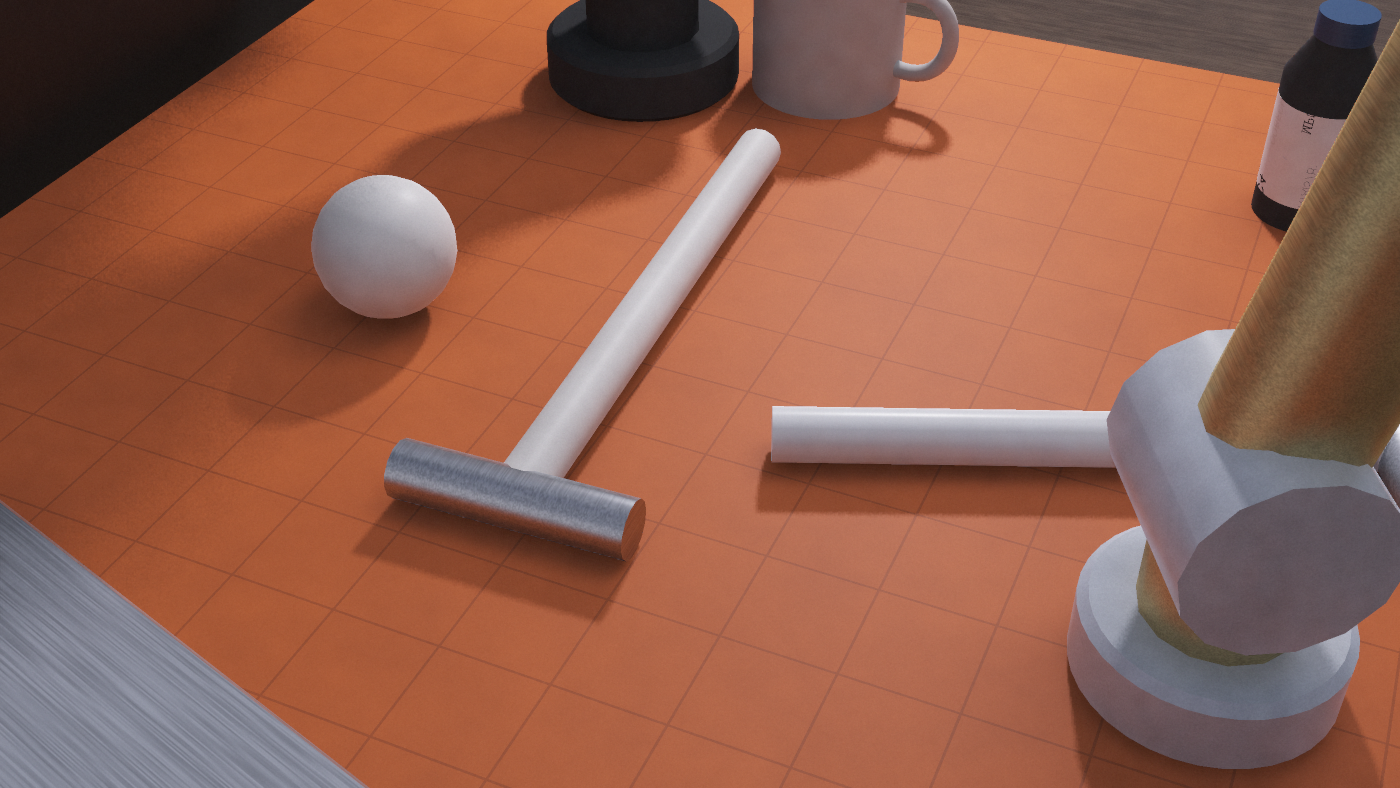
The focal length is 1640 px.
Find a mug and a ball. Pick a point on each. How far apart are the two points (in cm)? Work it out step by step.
Mug: at (839, 54), depth ~ 95.1 cm
Ball: at (384, 246), depth ~ 77.2 cm
Gap across the image ~ 26.3 cm
Depth gap = 95.1 - 77.2 = 17.9 cm
Straight-line distance = sqrt(gap across the image**2 + depth gap**2) = sqrt(26.3**2 + 17.9**2) = 31.8 cm
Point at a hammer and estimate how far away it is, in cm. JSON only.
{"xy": [587, 394], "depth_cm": 73.4}
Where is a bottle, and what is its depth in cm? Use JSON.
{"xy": [1314, 106], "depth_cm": 83.5}
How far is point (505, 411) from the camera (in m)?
0.76
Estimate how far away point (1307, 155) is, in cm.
85.1
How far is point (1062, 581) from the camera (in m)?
0.67
